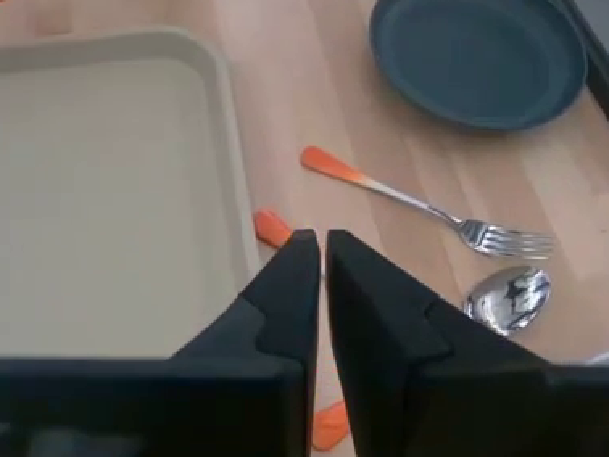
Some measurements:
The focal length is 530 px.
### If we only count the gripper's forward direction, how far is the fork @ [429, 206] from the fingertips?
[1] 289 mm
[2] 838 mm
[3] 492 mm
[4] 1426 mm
1

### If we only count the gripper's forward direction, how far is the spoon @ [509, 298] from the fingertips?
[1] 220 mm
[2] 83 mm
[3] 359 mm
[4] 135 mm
1

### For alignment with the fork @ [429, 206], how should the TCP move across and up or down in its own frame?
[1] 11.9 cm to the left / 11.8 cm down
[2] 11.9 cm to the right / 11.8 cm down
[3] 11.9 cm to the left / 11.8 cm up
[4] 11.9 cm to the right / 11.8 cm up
2

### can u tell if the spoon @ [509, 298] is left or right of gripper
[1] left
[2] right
2

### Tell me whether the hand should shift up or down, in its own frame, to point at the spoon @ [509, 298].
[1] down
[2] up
1

